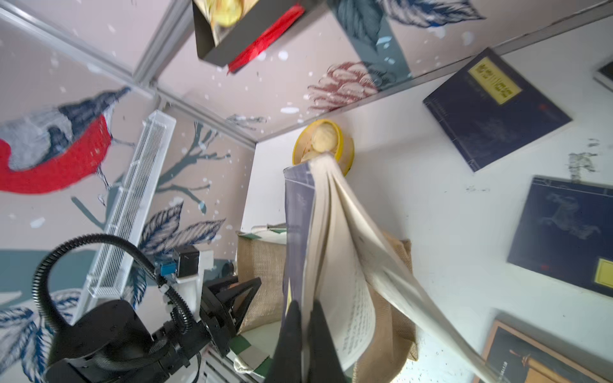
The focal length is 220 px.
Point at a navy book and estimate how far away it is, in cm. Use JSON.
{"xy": [492, 112], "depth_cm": 38.0}
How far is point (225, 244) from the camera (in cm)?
82.6
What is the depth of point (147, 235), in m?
0.644
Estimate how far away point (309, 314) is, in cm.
8.3
